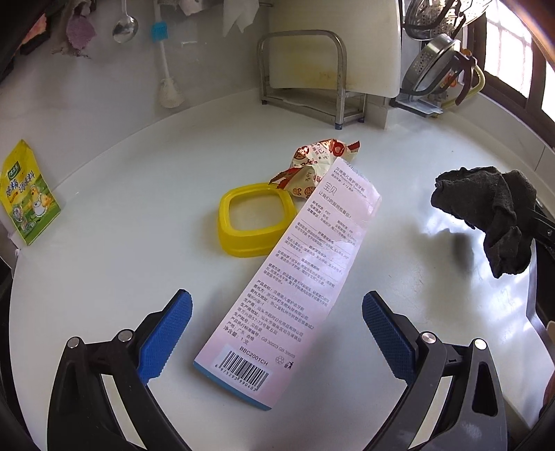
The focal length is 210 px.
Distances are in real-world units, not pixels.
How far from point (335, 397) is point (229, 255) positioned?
12.8 cm

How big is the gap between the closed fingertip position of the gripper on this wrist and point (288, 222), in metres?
0.051

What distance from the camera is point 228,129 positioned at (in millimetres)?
331

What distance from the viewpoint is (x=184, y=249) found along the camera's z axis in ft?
0.559

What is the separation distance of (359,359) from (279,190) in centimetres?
14.9

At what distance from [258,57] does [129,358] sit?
496 mm

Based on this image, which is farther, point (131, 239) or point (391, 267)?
point (131, 239)

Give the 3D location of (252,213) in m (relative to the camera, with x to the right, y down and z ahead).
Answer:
(-0.023, -0.017, 0.191)

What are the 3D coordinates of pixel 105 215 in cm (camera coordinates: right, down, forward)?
(-22.4, -2.1, 21.1)

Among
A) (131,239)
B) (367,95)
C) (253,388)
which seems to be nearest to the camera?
(253,388)

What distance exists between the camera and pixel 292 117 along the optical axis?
35.1cm

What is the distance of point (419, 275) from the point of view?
0.461 ft

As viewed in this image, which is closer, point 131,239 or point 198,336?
point 198,336

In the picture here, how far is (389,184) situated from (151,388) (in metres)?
0.291

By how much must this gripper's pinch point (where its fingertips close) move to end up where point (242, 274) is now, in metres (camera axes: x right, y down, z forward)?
(-0.025, -0.003, 0.023)

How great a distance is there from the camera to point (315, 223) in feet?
0.485

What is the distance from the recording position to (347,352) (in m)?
0.112

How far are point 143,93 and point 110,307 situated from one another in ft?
1.154

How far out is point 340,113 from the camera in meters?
0.285

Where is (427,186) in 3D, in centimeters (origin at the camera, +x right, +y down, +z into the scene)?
(18.5, -5.6, 21.1)

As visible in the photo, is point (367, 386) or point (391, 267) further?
point (391, 267)

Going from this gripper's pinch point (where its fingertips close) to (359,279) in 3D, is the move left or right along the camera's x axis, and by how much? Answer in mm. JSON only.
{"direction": "right", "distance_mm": 60}

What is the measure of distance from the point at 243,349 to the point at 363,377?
0.075 m

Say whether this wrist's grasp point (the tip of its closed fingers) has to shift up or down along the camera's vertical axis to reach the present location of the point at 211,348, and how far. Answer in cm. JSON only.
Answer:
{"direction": "down", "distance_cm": 3.1}

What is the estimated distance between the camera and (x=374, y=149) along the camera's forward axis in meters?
0.267

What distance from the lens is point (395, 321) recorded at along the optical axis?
0.254 feet

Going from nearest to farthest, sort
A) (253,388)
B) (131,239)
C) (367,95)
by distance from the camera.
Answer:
(253,388) → (131,239) → (367,95)
